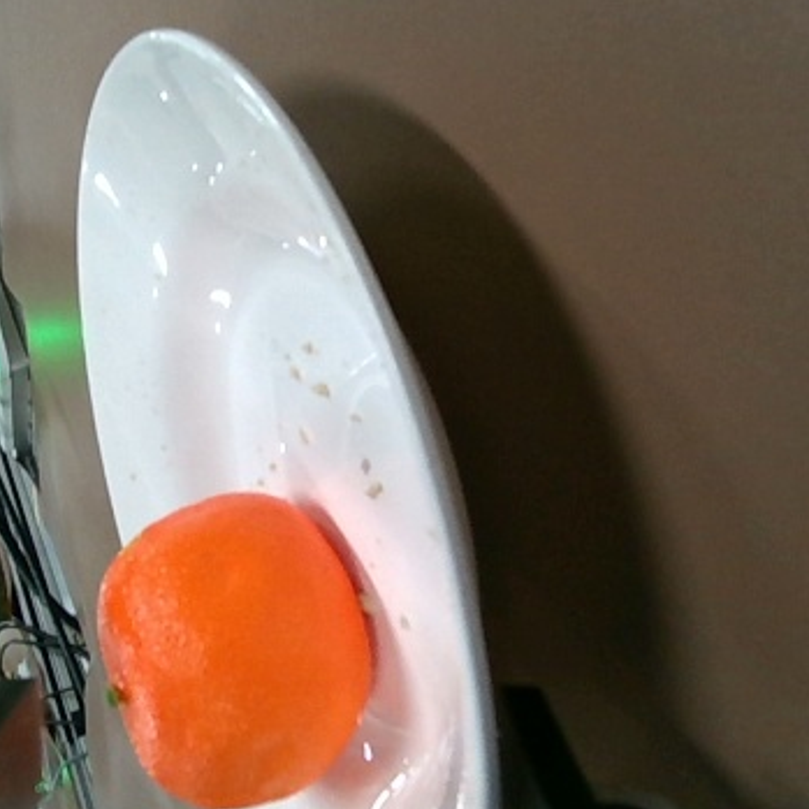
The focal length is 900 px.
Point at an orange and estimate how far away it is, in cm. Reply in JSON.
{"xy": [237, 645], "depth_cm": 19.3}
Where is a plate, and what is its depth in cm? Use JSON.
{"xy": [260, 341], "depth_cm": 23.1}
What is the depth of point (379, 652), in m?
0.206
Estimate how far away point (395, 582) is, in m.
0.194
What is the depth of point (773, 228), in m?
0.105
